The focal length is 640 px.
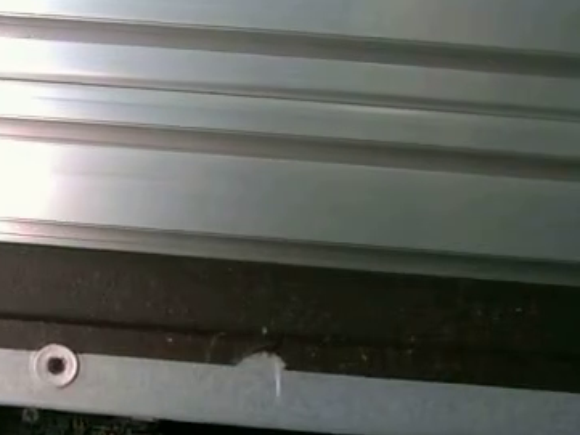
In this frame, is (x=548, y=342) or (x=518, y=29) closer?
(x=548, y=342)

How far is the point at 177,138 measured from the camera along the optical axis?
0.243m

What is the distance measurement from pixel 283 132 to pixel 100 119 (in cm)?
7.0

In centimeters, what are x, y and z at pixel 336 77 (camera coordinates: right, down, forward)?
(1.7, -5.2, 24.8)

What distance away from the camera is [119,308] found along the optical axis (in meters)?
0.070

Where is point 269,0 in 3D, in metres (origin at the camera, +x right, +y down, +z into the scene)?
(-0.008, -0.081, 0.247)

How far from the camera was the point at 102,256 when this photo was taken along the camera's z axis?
71 millimetres

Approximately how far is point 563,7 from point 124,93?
0.168m

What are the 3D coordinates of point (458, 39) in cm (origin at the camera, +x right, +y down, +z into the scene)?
(6.3, -6.6, 25.1)

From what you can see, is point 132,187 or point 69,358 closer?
point 69,358

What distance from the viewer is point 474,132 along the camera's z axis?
0.251m

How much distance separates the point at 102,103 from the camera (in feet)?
0.788

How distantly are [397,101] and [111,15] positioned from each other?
11.3 centimetres

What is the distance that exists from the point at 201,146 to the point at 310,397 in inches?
7.25

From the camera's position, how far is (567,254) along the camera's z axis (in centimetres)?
24.9

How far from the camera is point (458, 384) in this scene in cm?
7.1

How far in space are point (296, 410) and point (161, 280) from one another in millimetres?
21

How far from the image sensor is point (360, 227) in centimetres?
24.8

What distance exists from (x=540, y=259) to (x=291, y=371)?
20.3 centimetres

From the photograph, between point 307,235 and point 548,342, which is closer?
point 548,342

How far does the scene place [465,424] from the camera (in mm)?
71
